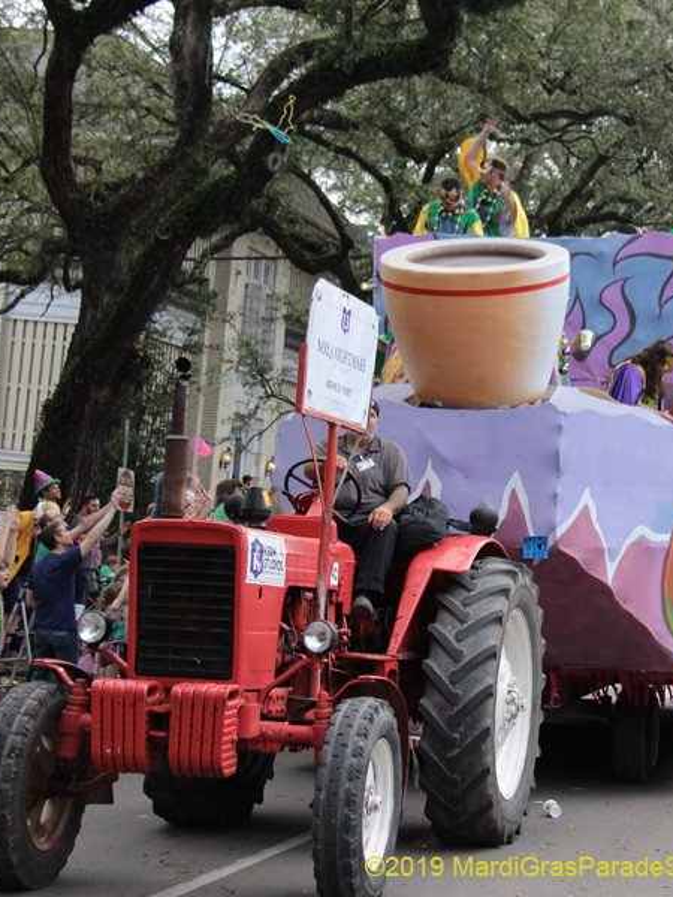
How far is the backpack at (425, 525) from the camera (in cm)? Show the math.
Edge pixels: (422, 494), (422, 549)
Actual size: about 28.7 cm
Size in the image = 549 - 494 = 55 px
Focal length: about 1190 px
Distance = focal length * actual size / size in the image = 1190 * 28.7 / 55 = 621.0 cm
